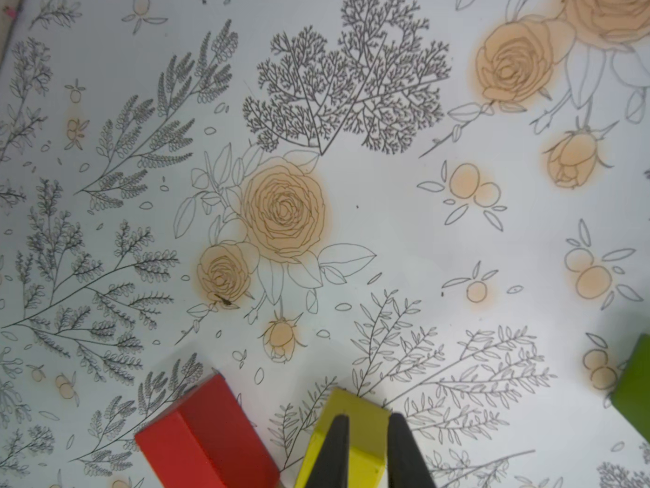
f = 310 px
**Question:** Where do I need to move, side to side and up and down, to be pointing at the yellow block at (365, 452)? Measure in metres. Count right and up as positive.
**Answer:** 0.001, -0.028

**Question:** how far away is the yellow block at (365, 452) from the camera in this shot
Measure in metres.
**Answer:** 0.118

